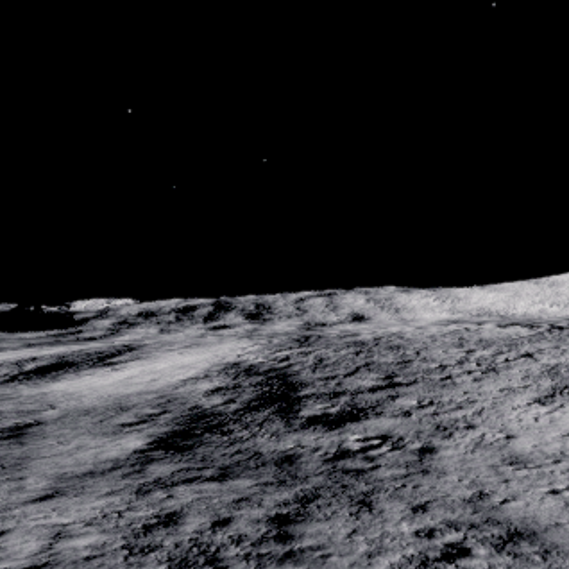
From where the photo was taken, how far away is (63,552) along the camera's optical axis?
324 inches

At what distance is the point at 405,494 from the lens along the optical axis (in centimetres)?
1281

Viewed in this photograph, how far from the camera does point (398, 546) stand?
9656mm

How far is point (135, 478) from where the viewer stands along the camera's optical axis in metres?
13.2

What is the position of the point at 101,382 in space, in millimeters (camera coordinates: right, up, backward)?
(-10400, -5633, -30698)

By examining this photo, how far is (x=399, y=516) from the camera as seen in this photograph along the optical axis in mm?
11321

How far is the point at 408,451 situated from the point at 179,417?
828 centimetres

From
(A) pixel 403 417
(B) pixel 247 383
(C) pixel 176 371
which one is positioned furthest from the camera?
(C) pixel 176 371

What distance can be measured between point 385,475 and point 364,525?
3943 mm

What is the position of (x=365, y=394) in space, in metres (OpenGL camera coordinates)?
(3.25, -4.84, -24.83)

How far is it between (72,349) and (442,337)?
30.6 m

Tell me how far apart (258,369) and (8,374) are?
61.9 feet

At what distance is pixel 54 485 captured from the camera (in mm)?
12223

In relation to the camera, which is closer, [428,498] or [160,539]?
[160,539]

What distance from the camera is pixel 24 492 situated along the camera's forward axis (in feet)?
37.9

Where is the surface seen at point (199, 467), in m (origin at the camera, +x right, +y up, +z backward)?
(-2.25, -4.91, -14.49)

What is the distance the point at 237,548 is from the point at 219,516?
1.74 m

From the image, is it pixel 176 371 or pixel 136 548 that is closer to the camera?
pixel 136 548

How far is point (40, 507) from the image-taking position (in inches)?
415

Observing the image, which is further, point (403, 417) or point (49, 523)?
point (403, 417)

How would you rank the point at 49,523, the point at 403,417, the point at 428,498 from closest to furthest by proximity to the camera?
the point at 49,523, the point at 428,498, the point at 403,417

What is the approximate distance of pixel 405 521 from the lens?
11019 mm

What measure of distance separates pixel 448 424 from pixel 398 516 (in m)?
9.35
